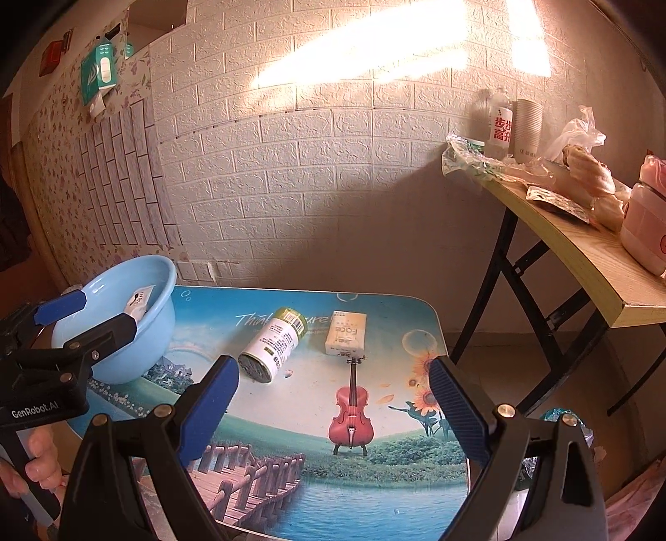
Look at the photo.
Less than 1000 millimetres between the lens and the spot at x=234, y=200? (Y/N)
Y
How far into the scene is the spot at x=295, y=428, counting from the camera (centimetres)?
23.7
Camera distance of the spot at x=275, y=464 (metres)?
0.202
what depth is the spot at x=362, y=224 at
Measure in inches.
28.4
